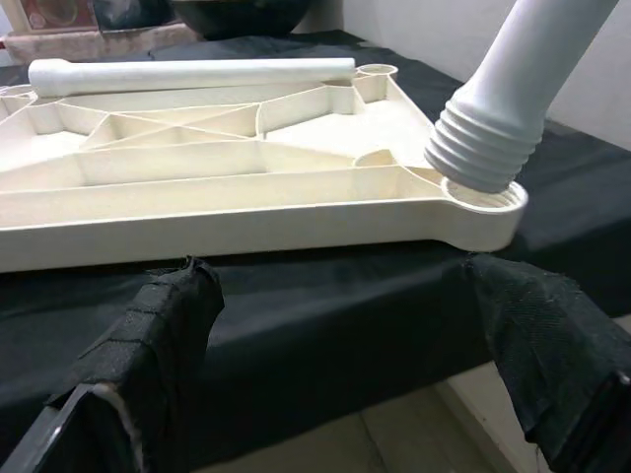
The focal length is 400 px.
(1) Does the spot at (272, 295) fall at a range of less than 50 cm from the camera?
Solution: Yes
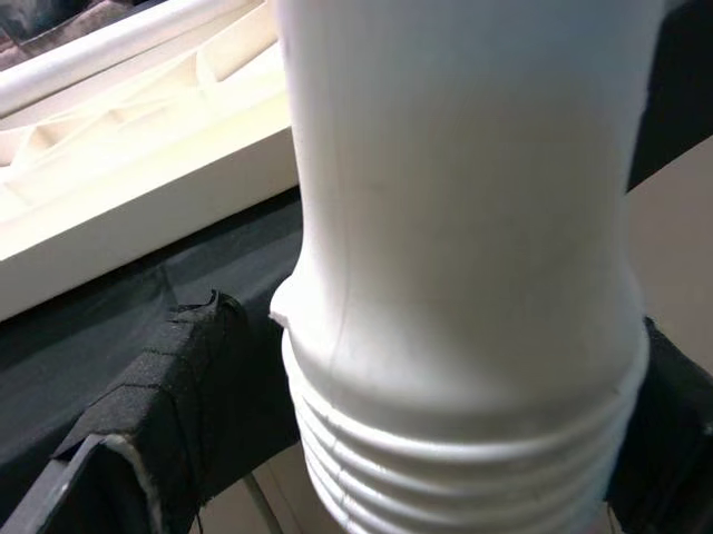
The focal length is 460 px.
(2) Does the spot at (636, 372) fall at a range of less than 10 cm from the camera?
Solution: Yes
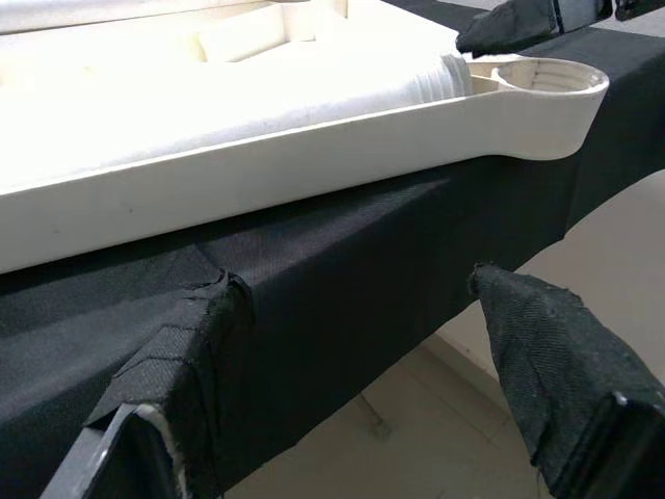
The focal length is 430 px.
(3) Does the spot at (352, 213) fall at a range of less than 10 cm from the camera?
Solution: No
